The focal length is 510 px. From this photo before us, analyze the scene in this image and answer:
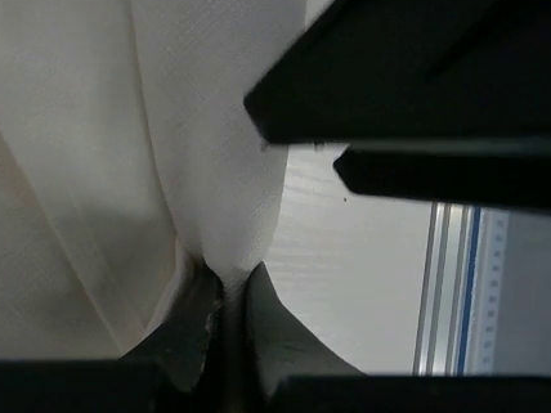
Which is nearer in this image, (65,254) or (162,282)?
(65,254)

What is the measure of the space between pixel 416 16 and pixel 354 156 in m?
0.063

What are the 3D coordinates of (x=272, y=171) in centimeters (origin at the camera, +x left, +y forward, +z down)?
(0.1, 14.7, -1.0)

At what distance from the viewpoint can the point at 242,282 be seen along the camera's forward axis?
12.6 centimetres

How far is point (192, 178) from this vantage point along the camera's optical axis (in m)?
0.139

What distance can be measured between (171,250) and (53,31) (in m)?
0.066

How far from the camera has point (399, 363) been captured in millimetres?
270

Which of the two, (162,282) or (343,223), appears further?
(343,223)

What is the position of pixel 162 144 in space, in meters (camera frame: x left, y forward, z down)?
(0.031, 0.137, -0.017)

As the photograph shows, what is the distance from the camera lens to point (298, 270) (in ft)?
0.636

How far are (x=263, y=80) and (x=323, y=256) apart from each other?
116 mm

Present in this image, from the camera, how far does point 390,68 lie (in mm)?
86

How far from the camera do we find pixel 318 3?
0.194 m

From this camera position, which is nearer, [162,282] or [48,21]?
[48,21]

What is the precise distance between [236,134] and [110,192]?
39mm

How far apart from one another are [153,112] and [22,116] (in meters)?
0.036

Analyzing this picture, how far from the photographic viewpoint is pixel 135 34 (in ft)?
0.428

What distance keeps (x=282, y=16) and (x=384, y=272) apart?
141 millimetres

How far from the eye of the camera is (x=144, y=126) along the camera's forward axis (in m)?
0.134

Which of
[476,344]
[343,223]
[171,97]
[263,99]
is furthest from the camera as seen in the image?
[476,344]

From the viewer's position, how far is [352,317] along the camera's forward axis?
8.99 inches

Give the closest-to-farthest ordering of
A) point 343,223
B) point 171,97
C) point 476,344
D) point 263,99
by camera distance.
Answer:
point 263,99 → point 171,97 → point 343,223 → point 476,344

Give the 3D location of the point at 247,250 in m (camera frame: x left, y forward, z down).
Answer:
(0.008, 0.139, 0.012)
